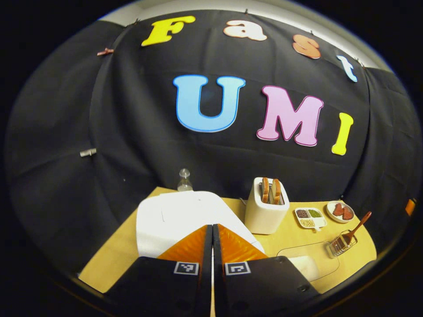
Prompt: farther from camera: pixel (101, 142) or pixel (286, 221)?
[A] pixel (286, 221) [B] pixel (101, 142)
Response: B

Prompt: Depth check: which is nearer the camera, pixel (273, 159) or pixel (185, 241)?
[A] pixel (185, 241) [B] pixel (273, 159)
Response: A

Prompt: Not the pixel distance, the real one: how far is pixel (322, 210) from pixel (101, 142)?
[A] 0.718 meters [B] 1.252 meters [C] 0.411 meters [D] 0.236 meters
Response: B

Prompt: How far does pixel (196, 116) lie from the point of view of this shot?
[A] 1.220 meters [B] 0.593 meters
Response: B

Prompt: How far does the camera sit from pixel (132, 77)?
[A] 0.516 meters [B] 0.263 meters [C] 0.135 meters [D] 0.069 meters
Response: A

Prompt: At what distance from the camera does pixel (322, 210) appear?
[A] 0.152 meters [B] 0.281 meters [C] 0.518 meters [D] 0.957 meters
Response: C

